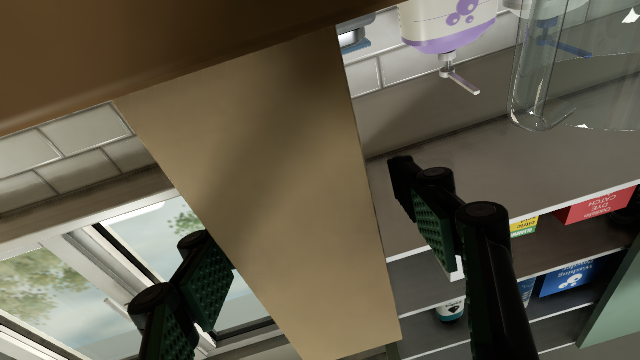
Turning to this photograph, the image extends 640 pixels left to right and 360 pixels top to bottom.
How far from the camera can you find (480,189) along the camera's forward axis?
25.11 inches

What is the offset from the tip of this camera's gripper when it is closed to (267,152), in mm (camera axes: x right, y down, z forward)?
(-14, -25, -73)

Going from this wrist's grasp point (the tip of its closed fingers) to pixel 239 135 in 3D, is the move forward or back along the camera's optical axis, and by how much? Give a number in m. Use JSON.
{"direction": "back", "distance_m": 0.078}

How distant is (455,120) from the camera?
78.5 cm

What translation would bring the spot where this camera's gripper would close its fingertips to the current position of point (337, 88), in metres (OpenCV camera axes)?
(0.006, -0.042, -0.081)

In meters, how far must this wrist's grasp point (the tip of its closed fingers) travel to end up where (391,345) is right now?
0.386

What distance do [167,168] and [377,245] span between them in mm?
85

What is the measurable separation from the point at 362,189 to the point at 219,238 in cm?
5.4

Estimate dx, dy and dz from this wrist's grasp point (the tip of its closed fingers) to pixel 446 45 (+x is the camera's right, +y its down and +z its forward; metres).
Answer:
(0.200, -0.228, 0.329)

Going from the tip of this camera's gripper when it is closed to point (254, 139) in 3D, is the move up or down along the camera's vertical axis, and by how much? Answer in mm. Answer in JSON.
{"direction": "up", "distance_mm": 29}

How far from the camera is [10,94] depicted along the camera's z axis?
0.041 m

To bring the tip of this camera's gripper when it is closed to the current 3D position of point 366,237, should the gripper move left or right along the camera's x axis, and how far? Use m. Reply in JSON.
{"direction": "right", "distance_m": 0.020}

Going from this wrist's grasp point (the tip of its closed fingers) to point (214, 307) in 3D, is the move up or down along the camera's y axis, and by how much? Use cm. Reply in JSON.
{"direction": "down", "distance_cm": 3.5}

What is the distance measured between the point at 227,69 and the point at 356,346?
0.169 meters

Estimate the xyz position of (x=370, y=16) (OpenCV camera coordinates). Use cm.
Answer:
(4.5, -14.6, 28.3)

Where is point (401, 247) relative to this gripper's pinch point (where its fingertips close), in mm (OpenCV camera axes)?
(151, 107, 414)

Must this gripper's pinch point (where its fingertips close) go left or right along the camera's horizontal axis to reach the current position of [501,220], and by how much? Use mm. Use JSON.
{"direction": "right", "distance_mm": 57}

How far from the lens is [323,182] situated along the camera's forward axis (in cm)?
10.7

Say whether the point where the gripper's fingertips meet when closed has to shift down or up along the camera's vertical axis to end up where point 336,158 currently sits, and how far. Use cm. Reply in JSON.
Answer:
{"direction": "up", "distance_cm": 2.4}

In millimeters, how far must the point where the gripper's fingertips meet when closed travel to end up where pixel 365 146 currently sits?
634
